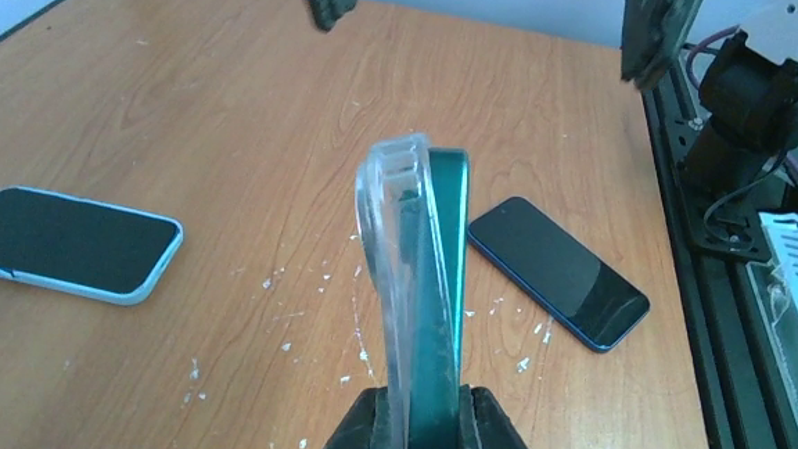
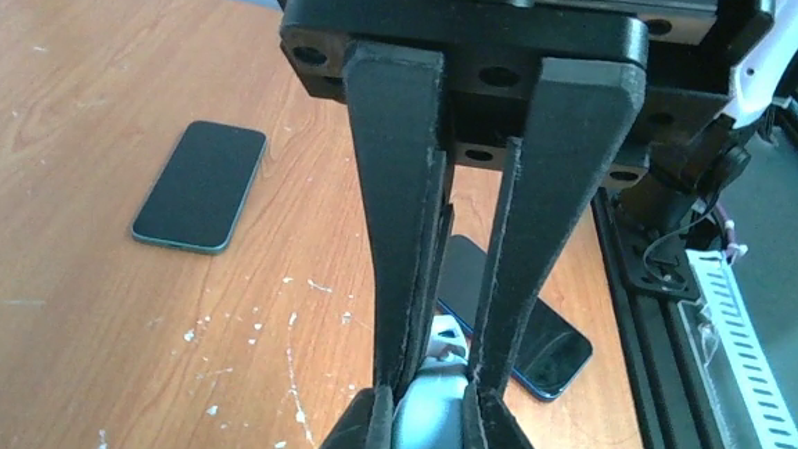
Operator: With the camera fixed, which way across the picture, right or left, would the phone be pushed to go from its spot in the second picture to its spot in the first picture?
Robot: Right.
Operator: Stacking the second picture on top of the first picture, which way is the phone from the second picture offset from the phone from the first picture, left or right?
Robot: Left.
